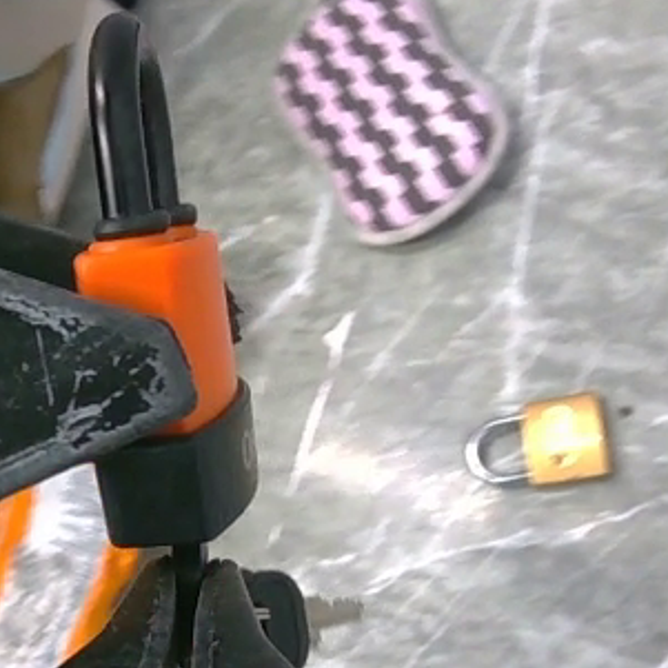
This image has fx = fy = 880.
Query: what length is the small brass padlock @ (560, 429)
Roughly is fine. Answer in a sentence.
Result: I'd put the small brass padlock @ (560, 429) at 6 centimeters.
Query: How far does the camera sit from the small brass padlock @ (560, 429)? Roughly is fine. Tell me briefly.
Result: Roughly 37 centimeters.
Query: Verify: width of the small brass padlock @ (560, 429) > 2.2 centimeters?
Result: yes
